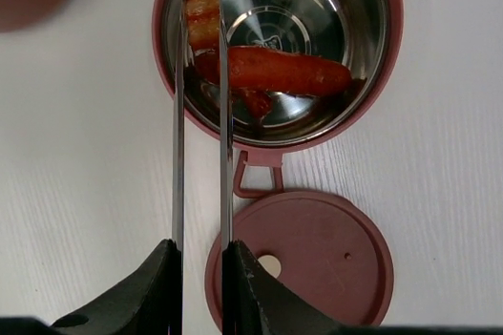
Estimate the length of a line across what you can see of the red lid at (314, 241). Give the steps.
Physical span ≈ 12.7 cm
Edges: (263, 198), (388, 303)
Apparent span = √((388 − 263)² + (303 − 198)²) = 163 px
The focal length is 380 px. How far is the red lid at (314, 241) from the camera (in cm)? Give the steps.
Depth = focal length × physical span / apparent span = 380 × 12.7 / 163 = 29.6 cm
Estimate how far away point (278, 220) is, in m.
0.29
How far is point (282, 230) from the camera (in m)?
0.29
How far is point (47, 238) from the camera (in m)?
0.31
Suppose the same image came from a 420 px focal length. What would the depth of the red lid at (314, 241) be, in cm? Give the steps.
Depth = focal length × physical span / apparent span = 420 × 12.7 / 163 = 32.7 cm
